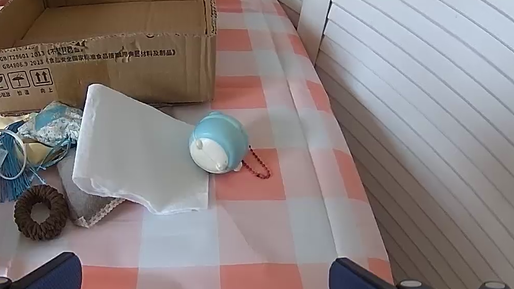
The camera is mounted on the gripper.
Which is smaller in the real world: the white cloth at <132, 149> or the small blue plush toy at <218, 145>?
Answer: The small blue plush toy.
which direction does the white cloth at <132, 149> need to be dragged to reach the small blue plush toy, right or left?
Answer: Right.
